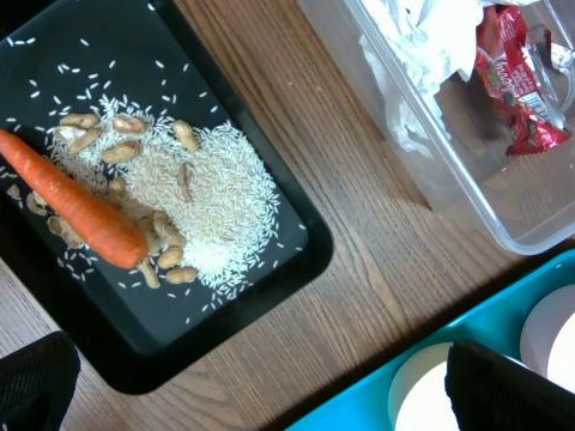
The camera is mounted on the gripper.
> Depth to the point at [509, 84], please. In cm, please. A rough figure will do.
Roughly 26 cm.
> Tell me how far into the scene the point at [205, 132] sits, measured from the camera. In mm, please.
Looks like 282 mm.
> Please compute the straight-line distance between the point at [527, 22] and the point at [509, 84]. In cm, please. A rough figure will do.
Close to 8 cm.
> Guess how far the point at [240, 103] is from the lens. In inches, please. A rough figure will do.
The point at [240, 103] sits about 11 in away.
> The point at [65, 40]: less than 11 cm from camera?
Nope
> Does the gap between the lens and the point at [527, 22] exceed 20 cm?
Yep
